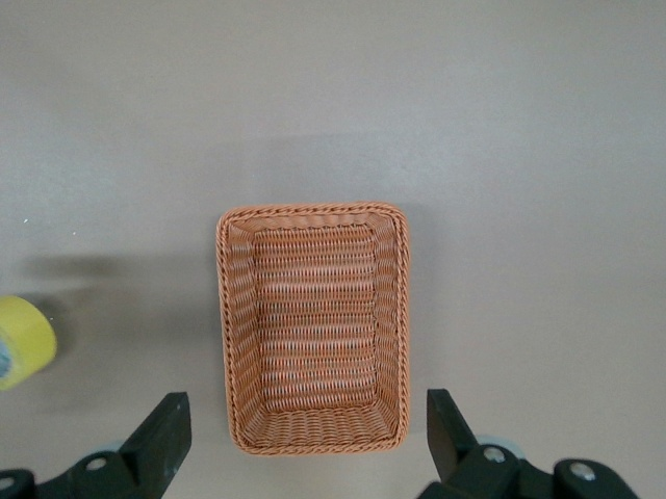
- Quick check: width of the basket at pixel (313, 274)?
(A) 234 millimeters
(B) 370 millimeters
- A
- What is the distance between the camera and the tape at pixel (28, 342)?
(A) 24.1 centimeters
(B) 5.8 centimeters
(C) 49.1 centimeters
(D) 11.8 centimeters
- C
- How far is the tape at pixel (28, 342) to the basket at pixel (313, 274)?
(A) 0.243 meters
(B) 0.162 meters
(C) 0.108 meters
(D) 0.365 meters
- D
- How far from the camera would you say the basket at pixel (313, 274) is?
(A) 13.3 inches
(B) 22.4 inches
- B
